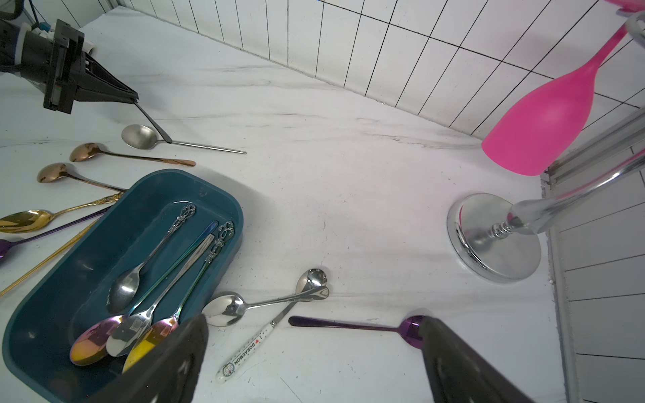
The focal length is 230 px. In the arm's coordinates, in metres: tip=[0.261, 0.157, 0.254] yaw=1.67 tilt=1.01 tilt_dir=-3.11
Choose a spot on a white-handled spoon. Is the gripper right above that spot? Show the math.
White-handled spoon: pixel (244, 355)
Where the gripper would land: (296, 341)
Offset right in the image ≈ -0.065 m
Offset up in the image ≈ -0.016 m
Image right, in the arm's axes = (cos(yaw), sin(yaw)) = (cos(1.67), sin(1.67)) = (-0.099, 0.995)
Image up, in the arm's axes = (-sin(yaw), cos(yaw)) = (-0.995, -0.099)
Move = offset right × image right + offset up × image up = -0.065 × (-0.099, 0.995) + (-0.016) × (-0.995, -0.099) = (0.022, -0.063) m
Target = tip + move = (0.261, 0.157) + (0.022, -0.063) = (0.283, 0.094) m
Distance to move = √(0.022² + (-0.063)²) = 0.067 m
Lined up (within 0.02 m)? 0.067 ≥ 0.02, so no
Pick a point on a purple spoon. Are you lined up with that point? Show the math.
Purple spoon: pixel (349, 326)
Where the gripper would land: (296, 341)
Offset right in the image ≈ 0.074 m
Offset up in the image ≈ 0.017 m
Image right, in the arm's axes = (cos(yaw), sin(yaw)) = (cos(1.67), sin(1.67)) = (-0.099, 0.995)
Image up, in the arm's axes = (-sin(yaw), cos(yaw)) = (-0.995, -0.099)
Move = offset right × image right + offset up × image up = 0.074 × (-0.099, 0.995) + 0.017 × (-0.995, -0.099) = (-0.024, 0.072) m
Target = tip + move = (0.261, 0.157) + (-0.024, 0.072) = (0.237, 0.229) m
Distance to move = √((-0.024)² + 0.072²) = 0.076 m
Lined up (within 0.02 m)? 0.076 ≥ 0.02, so no
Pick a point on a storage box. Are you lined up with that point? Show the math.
Storage box: pixel (163, 184)
Where the gripper would land: (296, 341)
Offset right in the image ≈ -0.211 m
Offset up in the image ≈ 0.191 m
Image right, in the arm's axes = (cos(yaw), sin(yaw)) = (cos(1.67), sin(1.67)) = (-0.099, 0.995)
Image up, in the arm's axes = (-sin(yaw), cos(yaw)) = (-0.995, -0.099)
Move = offset right × image right + offset up × image up = -0.211 × (-0.099, 0.995) + 0.191 × (-0.995, -0.099) = (-0.169, -0.229) m
Target = tip + move = (0.261, 0.157) + (-0.169, -0.229) = (0.092, -0.072) m
Distance to move = √((-0.169)² + (-0.229)²) = 0.285 m
Lined up (within 0.02 m)? 0.285 ≥ 0.02, so no
